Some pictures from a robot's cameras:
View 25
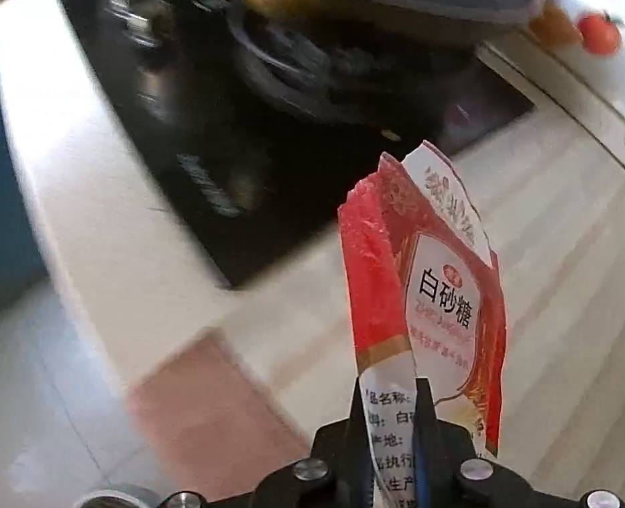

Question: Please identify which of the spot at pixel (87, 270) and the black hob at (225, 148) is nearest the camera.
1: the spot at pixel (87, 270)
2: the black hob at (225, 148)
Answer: 1: the spot at pixel (87, 270)

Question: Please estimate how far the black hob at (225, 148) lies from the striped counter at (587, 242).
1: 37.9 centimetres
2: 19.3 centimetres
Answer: 1: 37.9 centimetres

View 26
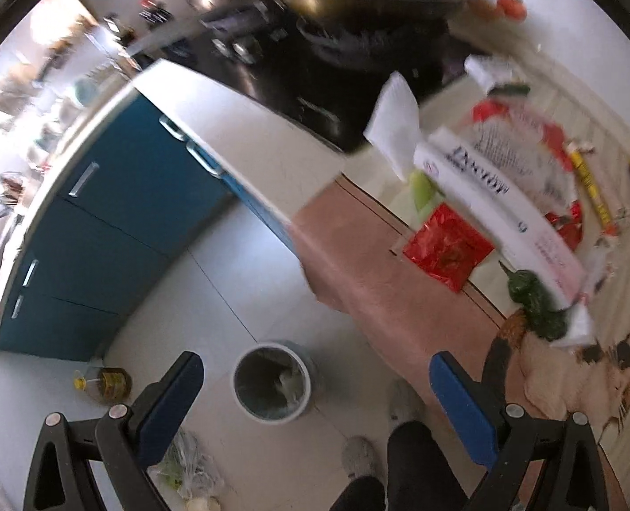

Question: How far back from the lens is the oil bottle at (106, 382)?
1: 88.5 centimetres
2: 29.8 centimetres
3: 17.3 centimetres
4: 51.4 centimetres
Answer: 1: 88.5 centimetres

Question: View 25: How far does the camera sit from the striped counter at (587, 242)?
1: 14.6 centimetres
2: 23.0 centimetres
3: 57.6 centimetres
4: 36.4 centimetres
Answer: 4: 36.4 centimetres

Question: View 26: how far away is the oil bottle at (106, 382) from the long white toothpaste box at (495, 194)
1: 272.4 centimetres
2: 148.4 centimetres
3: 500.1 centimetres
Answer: 2: 148.4 centimetres

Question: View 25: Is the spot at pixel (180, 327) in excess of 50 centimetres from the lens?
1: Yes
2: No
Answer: 2: No

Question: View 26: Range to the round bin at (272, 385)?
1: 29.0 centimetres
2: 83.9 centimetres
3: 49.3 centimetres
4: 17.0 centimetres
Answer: 2: 83.9 centimetres

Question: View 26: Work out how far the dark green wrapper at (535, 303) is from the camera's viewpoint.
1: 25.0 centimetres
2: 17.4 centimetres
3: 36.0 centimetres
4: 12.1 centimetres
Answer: 2: 17.4 centimetres

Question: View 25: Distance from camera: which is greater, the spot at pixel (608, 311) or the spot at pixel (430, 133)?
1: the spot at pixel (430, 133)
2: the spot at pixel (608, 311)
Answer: 1: the spot at pixel (430, 133)

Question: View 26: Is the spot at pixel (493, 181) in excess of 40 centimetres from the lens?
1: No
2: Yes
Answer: 1: No

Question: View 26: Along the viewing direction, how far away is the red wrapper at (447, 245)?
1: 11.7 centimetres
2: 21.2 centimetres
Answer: 2: 21.2 centimetres

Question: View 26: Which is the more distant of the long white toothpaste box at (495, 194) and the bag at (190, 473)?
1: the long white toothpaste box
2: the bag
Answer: 2: the bag

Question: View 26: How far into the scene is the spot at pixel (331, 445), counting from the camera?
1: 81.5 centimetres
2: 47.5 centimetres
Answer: 1: 81.5 centimetres

